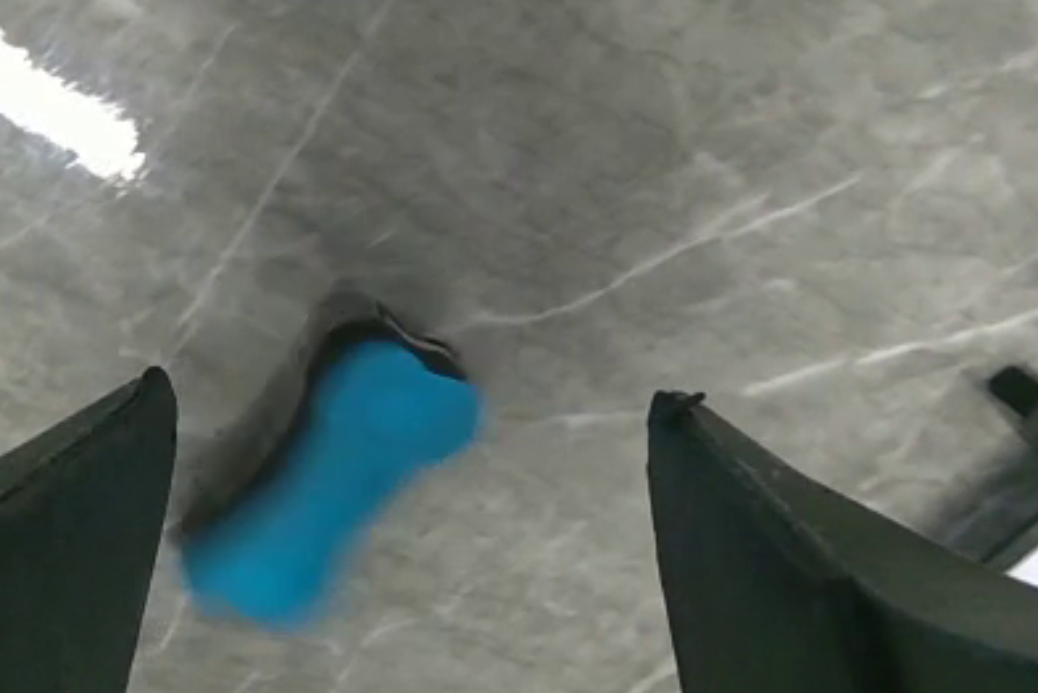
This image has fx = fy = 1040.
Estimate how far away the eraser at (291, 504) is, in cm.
23.1
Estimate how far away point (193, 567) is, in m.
0.231
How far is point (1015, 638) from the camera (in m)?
0.066
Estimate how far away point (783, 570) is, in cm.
9.0
